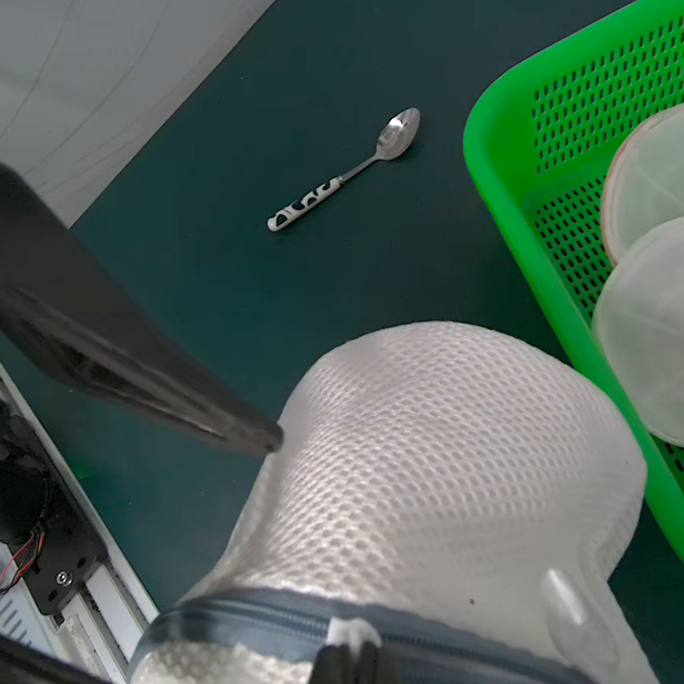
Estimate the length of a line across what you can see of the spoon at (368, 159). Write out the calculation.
Physical size ≈ 16.7 cm
Opposite edges: (286, 226), (420, 117)
Apparent size = √((420 − 286)² + (226 − 117)²) = 173 px
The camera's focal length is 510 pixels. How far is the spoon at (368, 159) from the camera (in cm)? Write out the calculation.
Depth = focal length × physical size ÷ apparent size = 510 × 16.7 ÷ 173 = 49.2 cm
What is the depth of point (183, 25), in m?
0.621
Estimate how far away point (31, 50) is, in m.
0.535
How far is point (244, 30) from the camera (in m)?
0.674
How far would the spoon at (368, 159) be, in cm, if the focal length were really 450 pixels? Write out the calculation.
Depth = focal length × physical size ÷ apparent size = 450 × 16.7 ÷ 173 = 43.4 cm
